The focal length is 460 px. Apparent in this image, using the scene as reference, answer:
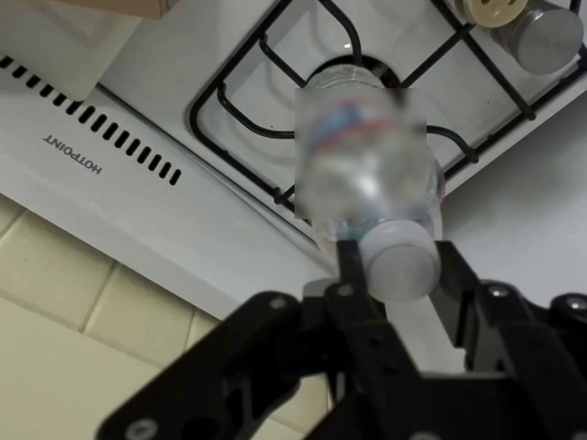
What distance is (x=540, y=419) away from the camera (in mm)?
73

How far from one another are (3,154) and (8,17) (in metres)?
0.100

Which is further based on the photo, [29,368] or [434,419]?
[29,368]

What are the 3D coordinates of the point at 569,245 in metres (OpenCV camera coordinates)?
(0.275, 0.025, 0.449)

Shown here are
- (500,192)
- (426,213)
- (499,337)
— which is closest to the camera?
(499,337)

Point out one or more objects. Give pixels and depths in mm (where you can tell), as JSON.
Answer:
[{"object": "grate", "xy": [440, 54], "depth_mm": 362}, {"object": "burner", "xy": [385, 71]}]

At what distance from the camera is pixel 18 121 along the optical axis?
0.352 m

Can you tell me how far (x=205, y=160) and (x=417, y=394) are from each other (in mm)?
401

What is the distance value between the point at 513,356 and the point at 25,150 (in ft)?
1.193

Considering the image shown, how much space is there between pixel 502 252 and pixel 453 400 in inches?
17.63

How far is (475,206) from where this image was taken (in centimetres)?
51.2

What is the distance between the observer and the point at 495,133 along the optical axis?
0.445m

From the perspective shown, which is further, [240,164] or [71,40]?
[240,164]

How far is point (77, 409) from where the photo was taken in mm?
302

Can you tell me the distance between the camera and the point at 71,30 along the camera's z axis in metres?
0.348

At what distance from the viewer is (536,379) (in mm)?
84

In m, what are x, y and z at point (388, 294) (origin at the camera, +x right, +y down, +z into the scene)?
(0.033, 0.026, 0.156)

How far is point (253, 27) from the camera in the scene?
0.381 metres
